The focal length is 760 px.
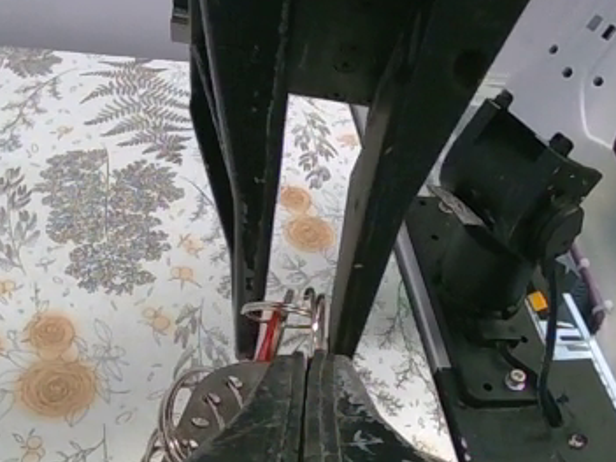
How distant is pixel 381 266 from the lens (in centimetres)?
17.3

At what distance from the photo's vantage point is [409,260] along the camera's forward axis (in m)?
0.568

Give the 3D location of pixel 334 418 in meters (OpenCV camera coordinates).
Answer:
(0.004, 0.026, 0.103)

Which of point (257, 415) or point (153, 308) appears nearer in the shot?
point (257, 415)

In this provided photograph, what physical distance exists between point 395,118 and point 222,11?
41 millimetres

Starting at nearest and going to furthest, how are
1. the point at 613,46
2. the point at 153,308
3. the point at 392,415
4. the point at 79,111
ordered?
1. the point at 613,46
2. the point at 392,415
3. the point at 153,308
4. the point at 79,111

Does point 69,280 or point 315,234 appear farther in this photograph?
point 315,234

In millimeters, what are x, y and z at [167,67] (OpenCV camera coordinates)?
(-129, -149, 709)

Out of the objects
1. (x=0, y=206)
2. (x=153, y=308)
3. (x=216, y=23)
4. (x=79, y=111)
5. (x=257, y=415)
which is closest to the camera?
(x=257, y=415)

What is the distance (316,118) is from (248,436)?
612mm

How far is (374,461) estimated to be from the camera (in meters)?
0.087

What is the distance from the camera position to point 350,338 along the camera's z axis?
0.179 meters

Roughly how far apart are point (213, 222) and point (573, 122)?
0.267m

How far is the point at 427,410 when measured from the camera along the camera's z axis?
0.473 metres

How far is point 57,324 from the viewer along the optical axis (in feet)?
1.545

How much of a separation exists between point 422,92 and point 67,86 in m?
0.560

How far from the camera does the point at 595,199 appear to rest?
0.674 meters

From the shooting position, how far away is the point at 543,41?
0.443m

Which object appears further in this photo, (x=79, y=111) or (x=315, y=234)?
(x=79, y=111)

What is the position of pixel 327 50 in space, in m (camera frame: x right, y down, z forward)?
(0.004, -0.039, 0.165)

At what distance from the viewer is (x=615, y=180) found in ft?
2.304

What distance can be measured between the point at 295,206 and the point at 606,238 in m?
0.267

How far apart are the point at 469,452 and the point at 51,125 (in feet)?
1.344
